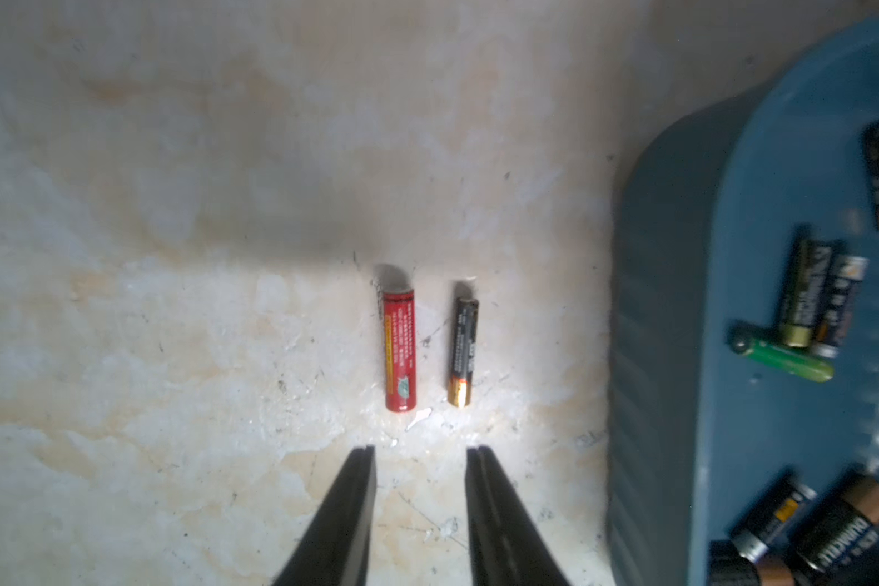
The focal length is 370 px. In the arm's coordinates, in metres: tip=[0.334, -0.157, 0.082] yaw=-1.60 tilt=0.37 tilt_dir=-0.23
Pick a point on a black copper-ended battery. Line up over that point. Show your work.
Black copper-ended battery: pixel (460, 387)
Going straight down, the gripper lands at: (419, 368)
Offset right in the picture ≈ 0.017 m
Offset up in the picture ≈ -0.008 m
Picture right, in the arm's axes = (cos(yaw), sin(yaw)) = (cos(-1.60), sin(-1.60)) = (-0.029, -1.000)
Picture up, in the arm's axes = (-sin(yaw), cos(yaw)) = (1.000, -0.029)
Move = offset right × picture right + offset up × picture up = 0.017 × (-0.029, -1.000) + (-0.008) × (1.000, -0.029) = (-0.008, -0.017) m
New position = tip + move = (0.334, -0.157) + (-0.008, -0.017) = (0.326, -0.174) m
Length of the move = √((-0.008)² + (-0.017)²) = 0.019 m
Lined up before the move (within 0.02 m)? 0.019 < 0.02, so yes
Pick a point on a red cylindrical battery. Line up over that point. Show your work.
Red cylindrical battery: pixel (397, 302)
Going straight down, the gripper lands at: (419, 368)
Offset right in the picture ≈ -0.009 m
Offset up in the picture ≈ 0.028 m
Picture right, in the arm's axes = (cos(yaw), sin(yaw)) = (cos(-1.60), sin(-1.60)) = (-0.029, -1.000)
Picture up, in the arm's axes = (-sin(yaw), cos(yaw)) = (1.000, -0.029)
Move = offset right × picture right + offset up × picture up = -0.009 × (-0.029, -1.000) + 0.028 × (1.000, -0.029) = (0.028, 0.008) m
New position = tip + move = (0.334, -0.157) + (0.028, 0.008) = (0.362, -0.149) m
Length of the move = √(0.028² + 0.008²) = 0.029 m
Lined up before the move (within 0.02 m)? 0.029 ≥ 0.02, so no
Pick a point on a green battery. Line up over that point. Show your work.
Green battery: pixel (749, 343)
Going straight down, the gripper lands at: (419, 368)
Offset right in the picture ≈ 0.142 m
Offset up in the picture ≈ 0.008 m
Picture right, in the arm's axes = (cos(yaw), sin(yaw)) = (cos(-1.60), sin(-1.60)) = (-0.029, -1.000)
Picture up, in the arm's axes = (-sin(yaw), cos(yaw)) = (1.000, -0.029)
Move = offset right × picture right + offset up × picture up = 0.142 × (-0.029, -1.000) + 0.008 × (1.000, -0.029) = (0.004, -0.142) m
New position = tip + move = (0.334, -0.157) + (0.004, -0.142) = (0.338, -0.299) m
Length of the move = √(0.004² + (-0.142)²) = 0.142 m
Lined up before the move (within 0.02 m)? 0.142 ≥ 0.02, so no
